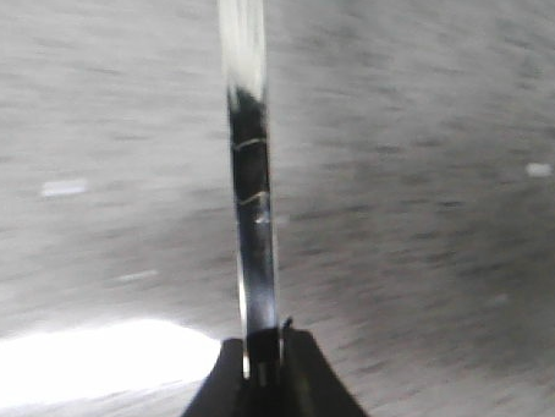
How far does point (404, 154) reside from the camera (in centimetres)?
16.6

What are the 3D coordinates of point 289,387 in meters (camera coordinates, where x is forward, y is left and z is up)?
(0.094, -0.002, -0.028)

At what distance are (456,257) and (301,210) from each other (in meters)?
0.04

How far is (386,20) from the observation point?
163 mm

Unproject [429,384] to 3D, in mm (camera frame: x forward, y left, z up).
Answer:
(170, -42, -49)

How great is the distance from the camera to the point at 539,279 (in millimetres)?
167

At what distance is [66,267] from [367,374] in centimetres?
9.1

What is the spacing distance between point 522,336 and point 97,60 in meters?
0.14

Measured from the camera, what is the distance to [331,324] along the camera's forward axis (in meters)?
0.17

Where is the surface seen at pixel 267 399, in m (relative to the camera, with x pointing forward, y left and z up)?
(0.104, 0.002, -0.033)

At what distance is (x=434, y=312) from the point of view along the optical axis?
16.8 cm

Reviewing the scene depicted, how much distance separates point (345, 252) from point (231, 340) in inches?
2.52

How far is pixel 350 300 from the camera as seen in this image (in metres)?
0.17

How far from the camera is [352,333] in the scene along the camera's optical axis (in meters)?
0.17

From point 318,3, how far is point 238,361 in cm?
10.4

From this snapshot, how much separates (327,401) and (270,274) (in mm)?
32

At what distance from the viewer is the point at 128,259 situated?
0.17m

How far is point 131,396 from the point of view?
0.17m
